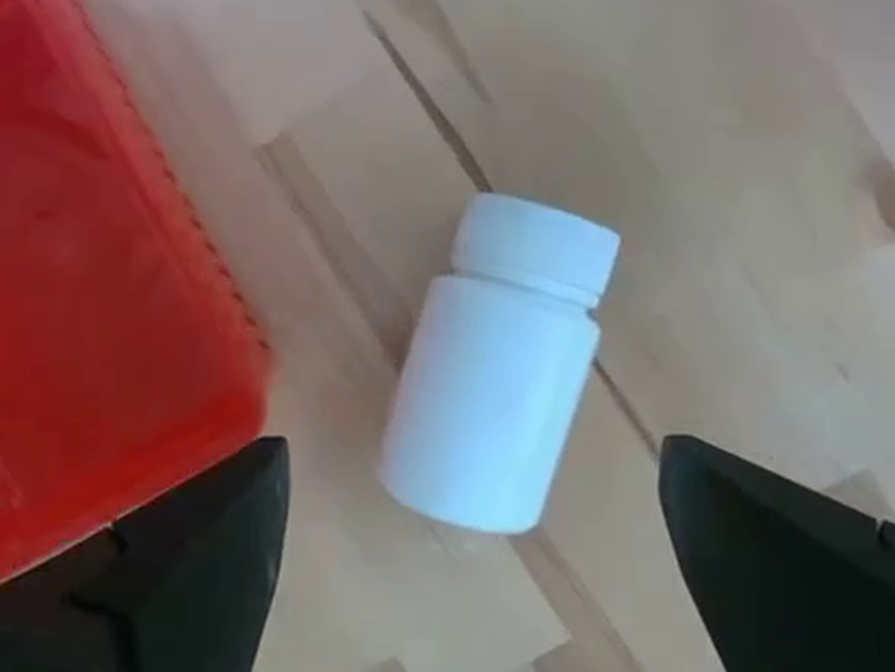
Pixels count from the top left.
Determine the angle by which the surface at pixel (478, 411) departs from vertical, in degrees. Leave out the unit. 87
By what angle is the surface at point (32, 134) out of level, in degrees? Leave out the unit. 1
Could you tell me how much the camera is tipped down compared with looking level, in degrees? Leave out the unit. 84
